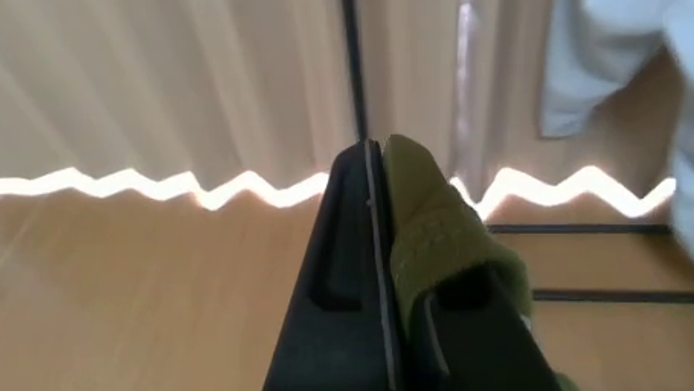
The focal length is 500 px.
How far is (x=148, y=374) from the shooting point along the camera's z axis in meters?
1.00

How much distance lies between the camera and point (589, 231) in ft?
3.49

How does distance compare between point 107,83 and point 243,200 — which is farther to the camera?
point 243,200

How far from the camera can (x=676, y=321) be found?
932mm

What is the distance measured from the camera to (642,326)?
3.063 feet

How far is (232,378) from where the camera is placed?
3.196 feet

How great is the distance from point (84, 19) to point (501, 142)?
851 millimetres

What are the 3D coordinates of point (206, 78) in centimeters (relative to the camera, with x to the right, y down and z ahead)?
(-29.6, -24.3, 102.8)

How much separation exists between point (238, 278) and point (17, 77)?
25.75 inches

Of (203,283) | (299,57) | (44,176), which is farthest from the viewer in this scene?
(44,176)

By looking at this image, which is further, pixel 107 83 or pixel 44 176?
pixel 44 176

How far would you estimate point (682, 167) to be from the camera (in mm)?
698

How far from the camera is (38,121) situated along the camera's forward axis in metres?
1.18

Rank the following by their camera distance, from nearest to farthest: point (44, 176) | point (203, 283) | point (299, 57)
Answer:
1. point (299, 57)
2. point (203, 283)
3. point (44, 176)

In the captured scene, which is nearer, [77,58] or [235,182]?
[77,58]

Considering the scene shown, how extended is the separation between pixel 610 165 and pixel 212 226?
3.040 feet

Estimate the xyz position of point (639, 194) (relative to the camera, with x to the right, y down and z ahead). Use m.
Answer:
(0.643, -0.002, 1.106)

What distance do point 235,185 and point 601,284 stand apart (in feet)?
2.83

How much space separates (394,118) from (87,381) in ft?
2.71

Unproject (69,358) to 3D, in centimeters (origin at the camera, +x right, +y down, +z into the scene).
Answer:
(-59.1, 34.4, 105.1)

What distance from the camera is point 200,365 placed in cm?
100.0

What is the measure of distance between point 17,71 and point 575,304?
125.0cm

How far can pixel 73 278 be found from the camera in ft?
3.89
